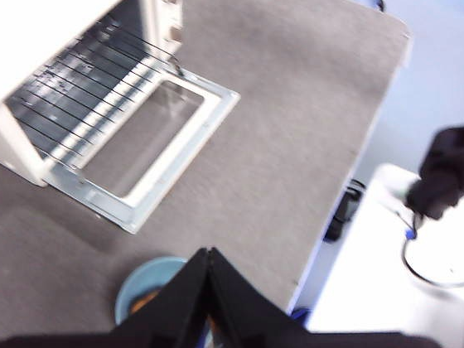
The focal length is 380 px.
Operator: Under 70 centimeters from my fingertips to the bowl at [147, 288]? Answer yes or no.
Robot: Yes
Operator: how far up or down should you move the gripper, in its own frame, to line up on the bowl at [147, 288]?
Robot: Down: 22.4 centimeters
